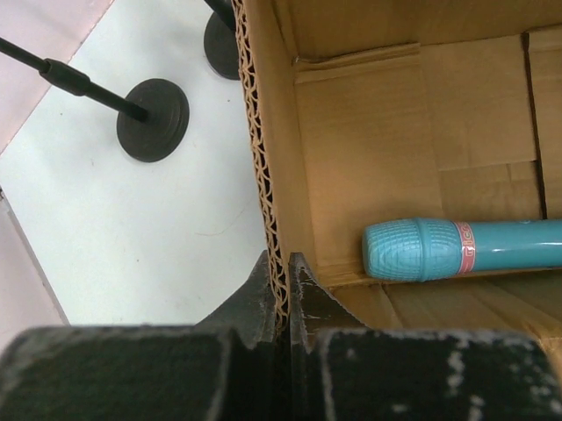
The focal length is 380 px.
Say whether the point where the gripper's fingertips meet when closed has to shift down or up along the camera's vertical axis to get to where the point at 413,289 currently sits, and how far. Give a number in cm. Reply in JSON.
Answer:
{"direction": "down", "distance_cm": 3.8}

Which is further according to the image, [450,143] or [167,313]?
[167,313]

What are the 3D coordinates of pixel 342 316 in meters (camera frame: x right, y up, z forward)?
(0.014, -0.024, 0.084)

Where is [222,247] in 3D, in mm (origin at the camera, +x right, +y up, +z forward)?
(-66, -43, 434)

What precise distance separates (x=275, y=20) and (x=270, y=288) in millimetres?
194

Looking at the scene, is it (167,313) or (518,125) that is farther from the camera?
(167,313)

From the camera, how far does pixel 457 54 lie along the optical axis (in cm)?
28.9

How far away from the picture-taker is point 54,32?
0.568 meters

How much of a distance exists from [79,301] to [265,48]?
485 millimetres

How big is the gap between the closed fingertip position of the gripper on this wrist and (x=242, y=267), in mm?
278

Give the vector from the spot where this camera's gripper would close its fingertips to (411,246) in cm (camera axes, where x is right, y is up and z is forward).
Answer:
(8.4, -0.4, 9.7)

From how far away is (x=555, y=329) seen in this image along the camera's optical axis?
17.4cm

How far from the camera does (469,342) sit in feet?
0.108

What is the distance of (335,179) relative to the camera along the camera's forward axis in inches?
11.32

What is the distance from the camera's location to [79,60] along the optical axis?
58.3 cm

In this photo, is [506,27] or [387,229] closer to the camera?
[387,229]

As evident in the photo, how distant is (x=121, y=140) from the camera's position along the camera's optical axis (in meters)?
0.502

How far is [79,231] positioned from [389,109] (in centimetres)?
45.2

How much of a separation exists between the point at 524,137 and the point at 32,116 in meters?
0.677

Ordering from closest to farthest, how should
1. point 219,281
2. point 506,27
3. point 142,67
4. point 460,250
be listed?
point 460,250 → point 506,27 → point 219,281 → point 142,67

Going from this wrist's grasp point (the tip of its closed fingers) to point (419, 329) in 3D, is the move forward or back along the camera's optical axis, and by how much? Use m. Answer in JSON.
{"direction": "forward", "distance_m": 0.053}

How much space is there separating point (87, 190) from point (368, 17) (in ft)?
1.468

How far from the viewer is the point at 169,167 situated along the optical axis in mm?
482

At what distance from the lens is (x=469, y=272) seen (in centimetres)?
25.4

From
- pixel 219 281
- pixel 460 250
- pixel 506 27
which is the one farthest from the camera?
pixel 219 281

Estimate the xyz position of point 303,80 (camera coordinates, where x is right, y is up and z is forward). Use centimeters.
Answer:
(1.8, 10.2, 29.5)

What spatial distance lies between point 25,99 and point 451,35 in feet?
2.068
